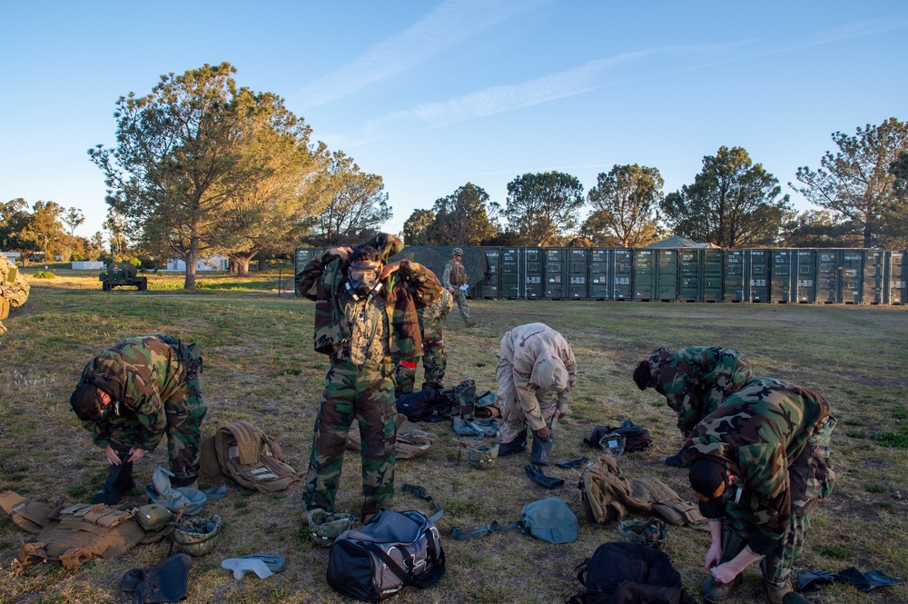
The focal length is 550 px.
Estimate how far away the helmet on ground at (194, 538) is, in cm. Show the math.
Endpoints: (172, 531), (220, 531)
Actual span: about 32.8 cm
Apparent span = 220 - 172 = 48 px
Distance from the camera = focal length * actual span / apparent span = 550 * 32.8 / 48 = 375.8 cm
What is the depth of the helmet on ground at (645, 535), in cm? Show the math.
Endpoints: (618, 524), (667, 535)
Actual span: about 36.1 cm
Apparent span = sqrt((667 - 618)^2 + (535 - 524)^2) = 50 px
Distance from the camera = focal length * actual span / apparent span = 550 * 36.1 / 50 = 397.1 cm
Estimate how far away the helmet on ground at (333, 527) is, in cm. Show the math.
Endpoints: (307, 517), (355, 517)
Actual span: about 33.7 cm
Apparent span = 355 - 307 = 48 px
Distance from the camera = focal length * actual span / apparent span = 550 * 33.7 / 48 = 386.1 cm
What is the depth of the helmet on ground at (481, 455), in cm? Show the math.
Endpoints: (464, 449), (498, 449)
Actual span: about 33.3 cm
Apparent span = 498 - 464 = 34 px
Distance from the camera = focal length * actual span / apparent span = 550 * 33.3 / 34 = 538.7 cm
